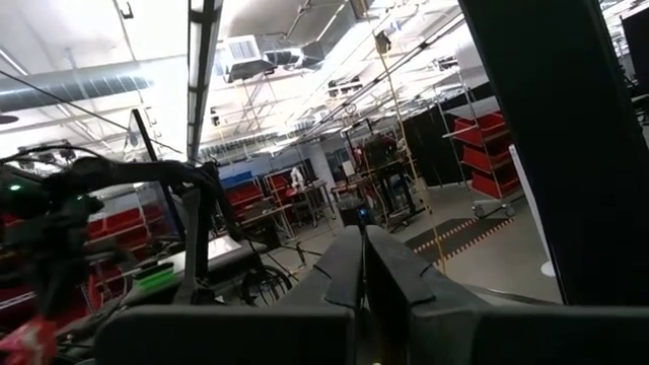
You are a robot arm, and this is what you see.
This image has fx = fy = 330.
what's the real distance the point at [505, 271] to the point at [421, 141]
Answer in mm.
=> 3006 millimetres
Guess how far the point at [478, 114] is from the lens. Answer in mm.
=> 3885 millimetres
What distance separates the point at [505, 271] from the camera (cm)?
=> 241.2 centimetres
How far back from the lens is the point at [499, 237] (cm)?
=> 307.7 centimetres
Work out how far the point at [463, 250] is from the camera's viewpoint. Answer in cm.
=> 305.7 centimetres
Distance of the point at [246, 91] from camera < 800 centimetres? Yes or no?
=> yes
